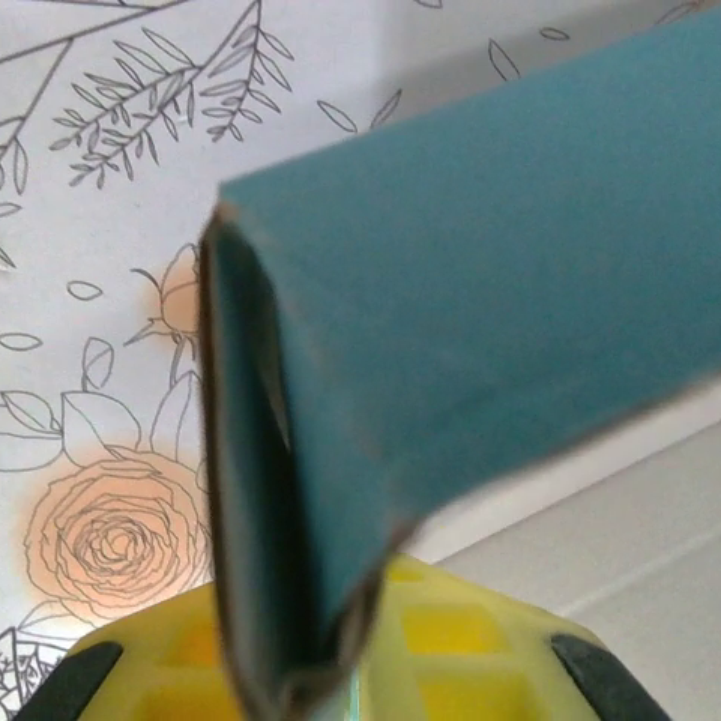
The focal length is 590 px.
### left or right of the jaws: the paper box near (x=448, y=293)
Right

### tell me up or down in the wrist image to point at the paper box
Up

### tcp to the paper box along the approach axis, how far
3.3 cm

